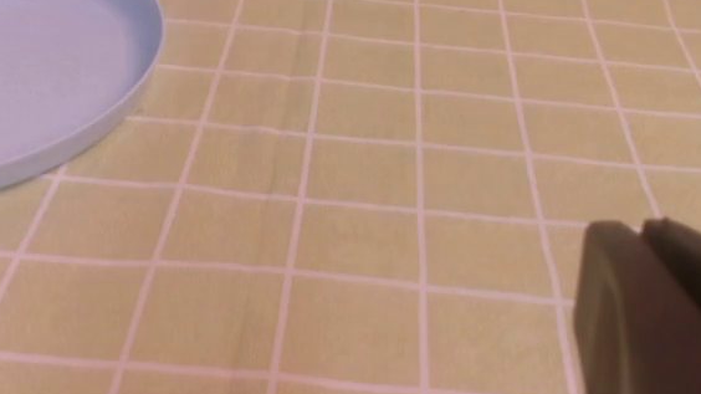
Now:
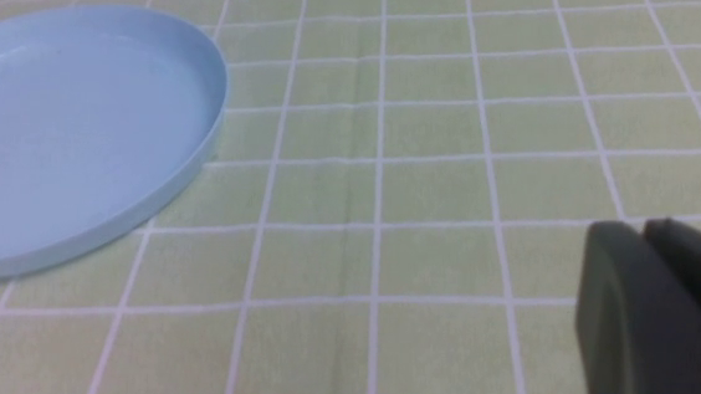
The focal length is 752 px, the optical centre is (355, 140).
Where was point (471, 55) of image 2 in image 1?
[414, 44]
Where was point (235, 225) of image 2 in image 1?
[153, 182]
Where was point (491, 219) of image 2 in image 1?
[415, 206]
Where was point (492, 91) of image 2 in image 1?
[430, 82]
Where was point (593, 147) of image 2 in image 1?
[521, 148]
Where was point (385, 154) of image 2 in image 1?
[317, 130]
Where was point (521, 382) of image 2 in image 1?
[425, 367]
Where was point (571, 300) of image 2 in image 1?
[483, 292]
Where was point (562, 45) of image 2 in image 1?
[502, 47]
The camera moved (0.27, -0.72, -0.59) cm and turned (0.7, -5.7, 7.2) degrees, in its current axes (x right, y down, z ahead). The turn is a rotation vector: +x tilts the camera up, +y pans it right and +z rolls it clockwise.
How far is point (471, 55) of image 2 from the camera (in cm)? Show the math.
In image 1: (414, 44)
Lens distortion: small
With the camera's turn undone = (414, 44) rotated by (-0.7, 5.7, -7.2) degrees = (478, 41)
Shift in y = 41 - 55 = -14 px
Pixels from centre = 41 - 140 = -99 px
Depth = (focal length * move down - pixels from centre * move ahead) / shift = (752 * (-0.72) - (-99) * (-0.59)) / (-14) = (-541.44 - 58.41) / (-14) = -599.85 / (-14) = 42.8 cm
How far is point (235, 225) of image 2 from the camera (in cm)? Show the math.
In image 1: (153, 182)
Lens distortion: small
With the camera's turn undone = (153, 182) rotated by (-0.7, 5.7, -7.2) degrees = (238, 210)
Shift in y = 210 - 225 = -15 px
Pixels from centre = 210 - 140 = 70 px
Depth = (focal length * move down - pixels from centre * move ahead) / shift = (752 * (-0.72) - 70 * (-0.59)) / (-15) = (-541.44 - (-41.3)) / (-15) = -500.14 / (-15) = 33.3 cm
